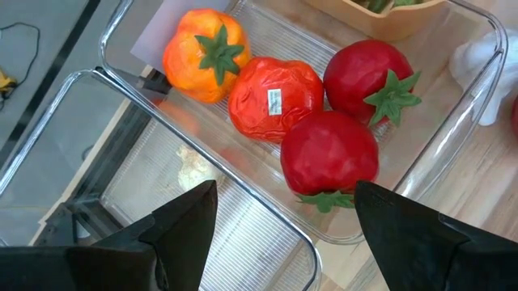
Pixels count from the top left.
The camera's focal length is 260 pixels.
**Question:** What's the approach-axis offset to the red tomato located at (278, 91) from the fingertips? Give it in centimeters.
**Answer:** 10.8

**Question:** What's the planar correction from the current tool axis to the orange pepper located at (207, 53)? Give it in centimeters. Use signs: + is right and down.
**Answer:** [-5.5, -5.5]

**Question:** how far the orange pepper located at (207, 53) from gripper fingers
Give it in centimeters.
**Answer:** 15.3

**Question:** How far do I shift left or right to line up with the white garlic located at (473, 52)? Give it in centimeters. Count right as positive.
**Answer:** +17.7

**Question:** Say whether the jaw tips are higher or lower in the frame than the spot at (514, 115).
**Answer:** lower

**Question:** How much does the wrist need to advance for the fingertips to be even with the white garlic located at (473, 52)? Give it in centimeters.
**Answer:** 14.9

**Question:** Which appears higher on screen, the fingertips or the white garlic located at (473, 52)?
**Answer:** the white garlic located at (473, 52)

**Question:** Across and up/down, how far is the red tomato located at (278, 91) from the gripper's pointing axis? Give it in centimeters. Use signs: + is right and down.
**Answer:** [+0.2, -2.7]

